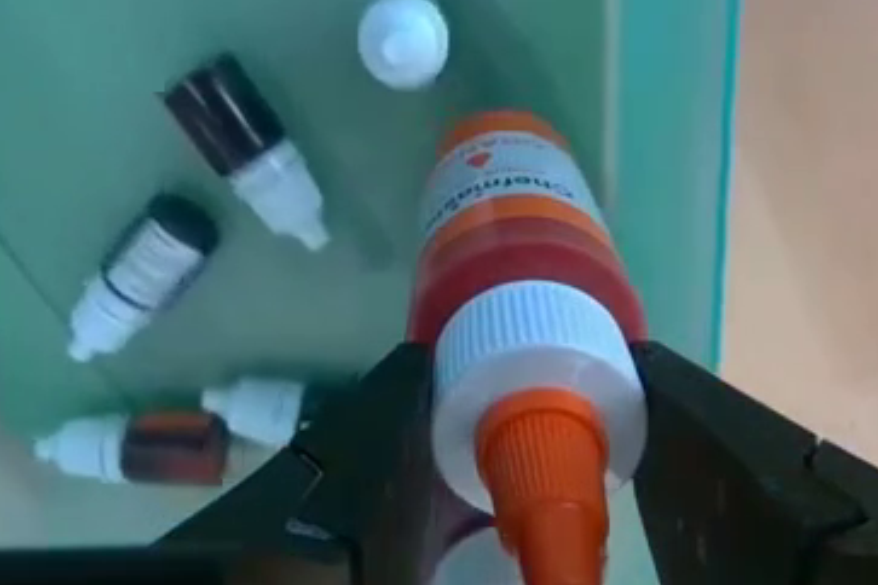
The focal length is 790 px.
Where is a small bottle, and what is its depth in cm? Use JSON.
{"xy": [165, 245], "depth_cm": 18.3}
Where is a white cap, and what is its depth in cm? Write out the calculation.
Location: (402, 37)
Edges: (359, 39), (448, 39)
Span in the image = 448 - 359 = 89 px
True span ≈ 1.8 cm
Depth = focal length × true span / span in the image = 790 × 1.8 / 89 = 16.0 cm
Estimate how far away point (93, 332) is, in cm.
19.3
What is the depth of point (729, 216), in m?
0.203
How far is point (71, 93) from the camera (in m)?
0.190
